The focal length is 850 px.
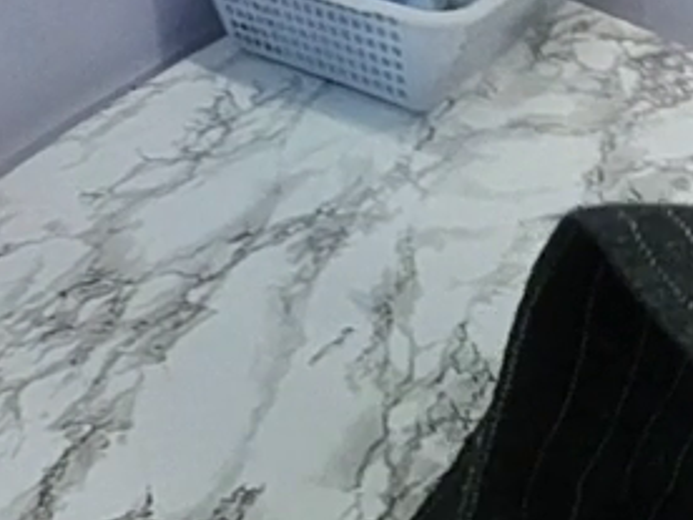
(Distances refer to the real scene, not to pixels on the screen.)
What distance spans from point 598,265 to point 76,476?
37.5 centimetres

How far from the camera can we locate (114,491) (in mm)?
405

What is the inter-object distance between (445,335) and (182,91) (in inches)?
12.34

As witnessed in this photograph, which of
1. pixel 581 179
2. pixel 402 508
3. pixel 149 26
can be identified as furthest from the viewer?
pixel 149 26

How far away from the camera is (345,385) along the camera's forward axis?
448 mm

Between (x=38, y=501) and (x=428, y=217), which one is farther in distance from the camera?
(x=428, y=217)

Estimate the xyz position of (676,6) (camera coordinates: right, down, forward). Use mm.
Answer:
(313, -257, 765)

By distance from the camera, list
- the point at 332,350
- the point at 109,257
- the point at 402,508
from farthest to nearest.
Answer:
1. the point at 109,257
2. the point at 332,350
3. the point at 402,508

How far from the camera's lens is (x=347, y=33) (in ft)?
1.914

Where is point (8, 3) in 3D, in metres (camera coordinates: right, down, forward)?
(-0.241, -0.182, 0.554)

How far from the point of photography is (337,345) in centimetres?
46.7

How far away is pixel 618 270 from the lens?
0.290ft

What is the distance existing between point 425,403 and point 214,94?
32.6 cm

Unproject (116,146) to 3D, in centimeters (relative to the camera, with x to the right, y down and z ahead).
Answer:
(-16.8, -8.4, 60.5)

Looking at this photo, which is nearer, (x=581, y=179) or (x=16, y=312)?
(x=16, y=312)

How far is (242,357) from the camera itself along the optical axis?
0.464 meters

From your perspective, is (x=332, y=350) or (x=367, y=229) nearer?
(x=332, y=350)

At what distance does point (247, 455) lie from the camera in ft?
1.373

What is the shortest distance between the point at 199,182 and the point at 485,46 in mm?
233

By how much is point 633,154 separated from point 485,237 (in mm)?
151

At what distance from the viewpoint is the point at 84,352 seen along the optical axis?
0.469 m

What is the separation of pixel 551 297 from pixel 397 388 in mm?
357

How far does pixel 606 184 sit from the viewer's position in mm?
566
